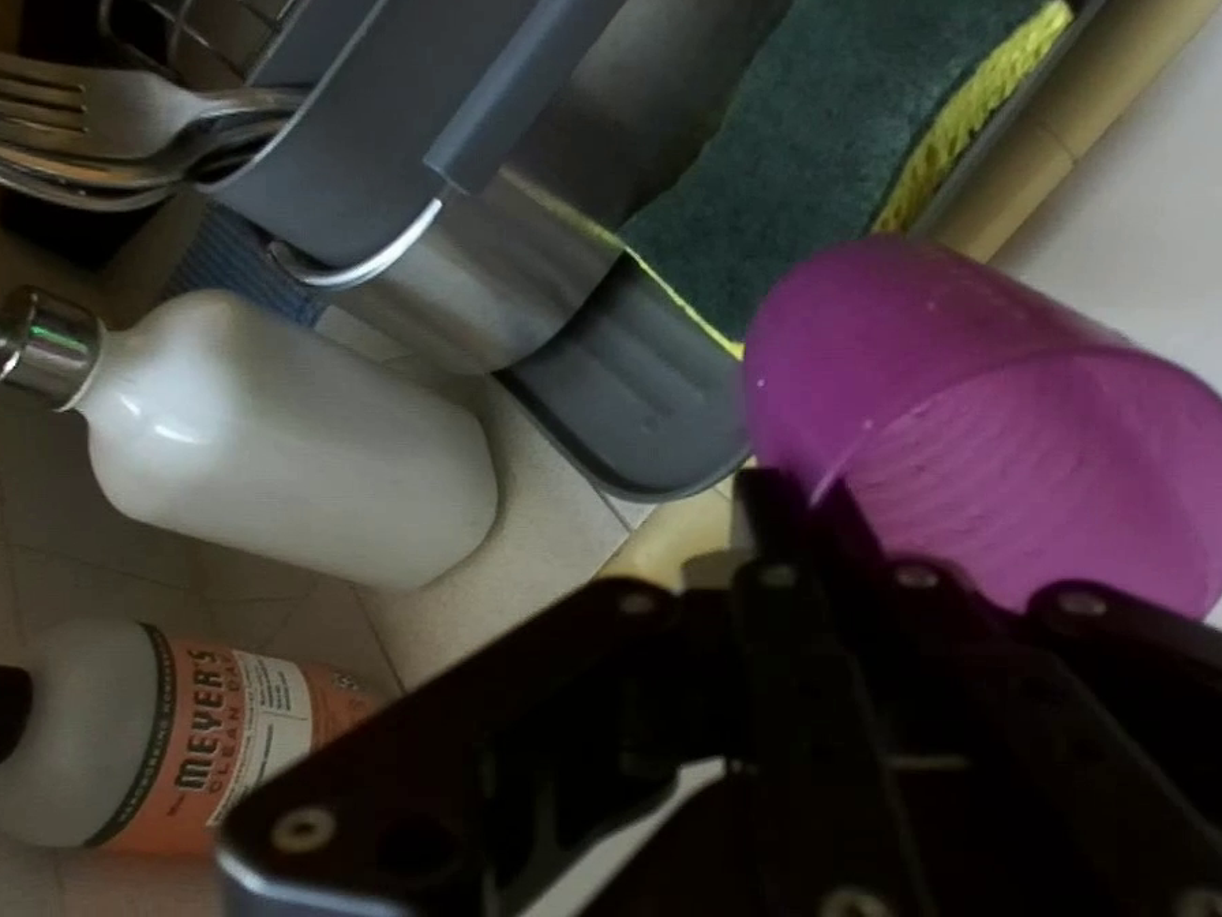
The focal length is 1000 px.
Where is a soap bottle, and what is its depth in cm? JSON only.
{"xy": [274, 448], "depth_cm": 30.3}
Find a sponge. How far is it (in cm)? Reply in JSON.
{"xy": [917, 32], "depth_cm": 25.5}
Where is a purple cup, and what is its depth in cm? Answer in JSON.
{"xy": [1038, 457], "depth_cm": 19.7}
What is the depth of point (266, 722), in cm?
31.7
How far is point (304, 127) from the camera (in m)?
0.242
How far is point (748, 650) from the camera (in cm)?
10.4
